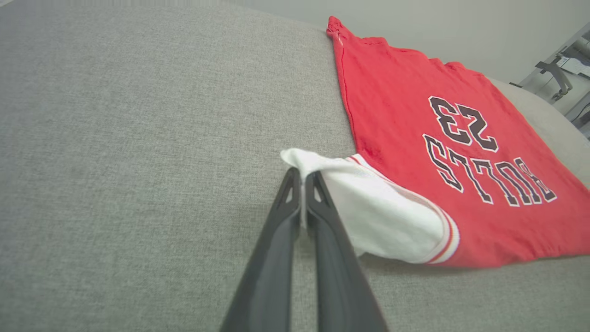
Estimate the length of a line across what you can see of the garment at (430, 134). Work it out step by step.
Actual size ≈ 39.3 cm
Edge pixels: (329, 20), (539, 257)
Size in the image = √((539 − 329)² + (257 − 20)²) = 317 px
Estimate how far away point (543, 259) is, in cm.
20.8
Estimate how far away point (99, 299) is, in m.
0.116
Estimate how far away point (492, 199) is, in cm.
22.1
